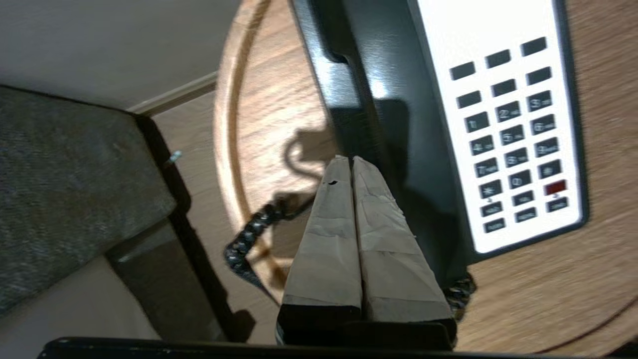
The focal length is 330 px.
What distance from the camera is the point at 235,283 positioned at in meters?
0.872

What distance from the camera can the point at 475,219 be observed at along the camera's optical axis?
0.217 meters

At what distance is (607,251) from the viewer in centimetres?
26.2

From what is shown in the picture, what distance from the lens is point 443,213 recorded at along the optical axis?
0.694ft

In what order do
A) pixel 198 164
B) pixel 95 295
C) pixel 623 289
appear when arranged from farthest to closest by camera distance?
pixel 198 164
pixel 95 295
pixel 623 289

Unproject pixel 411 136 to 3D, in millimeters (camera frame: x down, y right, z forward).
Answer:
(-29, 56, 199)

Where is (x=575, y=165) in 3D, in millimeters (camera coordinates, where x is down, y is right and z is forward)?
(-12, 171, 214)

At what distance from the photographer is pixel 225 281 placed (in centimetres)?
87.5

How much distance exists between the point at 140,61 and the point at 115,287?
0.372 m

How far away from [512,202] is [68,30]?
493 mm

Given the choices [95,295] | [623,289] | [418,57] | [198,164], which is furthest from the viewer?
[198,164]

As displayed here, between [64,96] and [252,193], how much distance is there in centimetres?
50.0

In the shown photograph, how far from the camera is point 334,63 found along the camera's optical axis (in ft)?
0.614

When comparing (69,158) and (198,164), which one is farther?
(198,164)

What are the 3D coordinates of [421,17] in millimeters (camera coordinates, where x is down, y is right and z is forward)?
(-96, 59, 184)

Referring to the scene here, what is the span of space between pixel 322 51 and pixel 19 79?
476 mm

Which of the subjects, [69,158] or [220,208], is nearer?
[69,158]

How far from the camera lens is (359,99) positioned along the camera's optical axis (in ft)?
0.624

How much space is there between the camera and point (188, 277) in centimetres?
71.8

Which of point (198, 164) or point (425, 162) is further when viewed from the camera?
point (198, 164)

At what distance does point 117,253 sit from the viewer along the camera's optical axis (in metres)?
0.540

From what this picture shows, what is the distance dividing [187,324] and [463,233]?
61.1cm

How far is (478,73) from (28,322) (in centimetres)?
50.3
